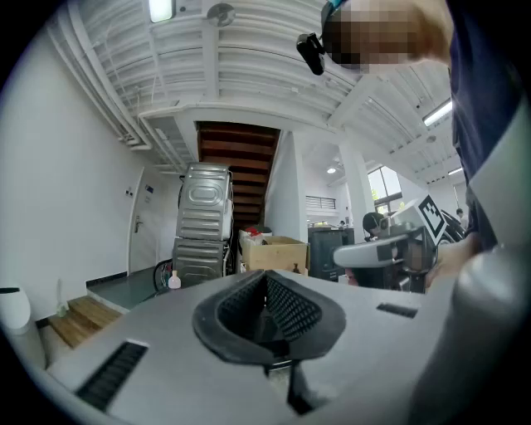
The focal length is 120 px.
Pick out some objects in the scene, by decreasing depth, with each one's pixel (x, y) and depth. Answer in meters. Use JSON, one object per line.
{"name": "wooden step", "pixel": [238, 217], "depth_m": 3.129}
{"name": "wooden step", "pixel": [237, 208], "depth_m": 2.846}
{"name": "wooden step", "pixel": [236, 199], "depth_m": 2.660}
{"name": "wooden step", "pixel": [238, 188], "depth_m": 2.466}
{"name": "wooden step", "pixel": [237, 177], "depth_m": 2.269}
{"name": "wooden step", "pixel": [241, 163], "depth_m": 2.089}
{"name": "wooden staircase", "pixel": [249, 151], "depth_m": 1.929}
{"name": "wooden step", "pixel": [207, 145], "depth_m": 1.782}
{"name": "wooden step", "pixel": [230, 131], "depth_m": 1.667}
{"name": "black wheel", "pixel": [158, 271], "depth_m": 1.526}
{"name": "cardboard box", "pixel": [280, 252], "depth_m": 1.002}
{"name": "white plastic bottle", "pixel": [174, 282], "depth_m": 0.620}

